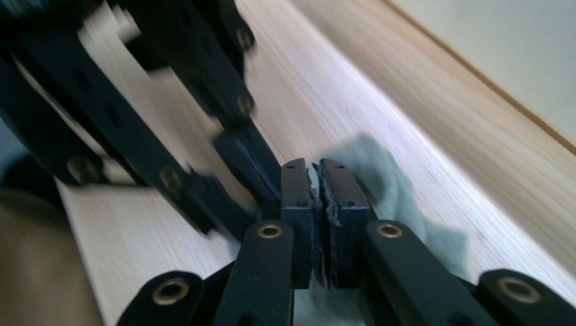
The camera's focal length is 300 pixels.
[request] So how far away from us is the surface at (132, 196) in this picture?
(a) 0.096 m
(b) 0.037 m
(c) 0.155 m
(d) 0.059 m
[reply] (c)
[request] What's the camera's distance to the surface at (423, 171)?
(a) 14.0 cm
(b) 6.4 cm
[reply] (a)
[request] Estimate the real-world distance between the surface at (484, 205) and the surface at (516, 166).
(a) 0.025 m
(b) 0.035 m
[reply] (a)
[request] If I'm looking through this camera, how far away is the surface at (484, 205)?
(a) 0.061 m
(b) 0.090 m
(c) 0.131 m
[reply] (c)
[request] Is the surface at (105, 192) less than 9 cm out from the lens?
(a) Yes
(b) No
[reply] (b)
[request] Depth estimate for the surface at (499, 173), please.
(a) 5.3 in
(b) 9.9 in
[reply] (a)
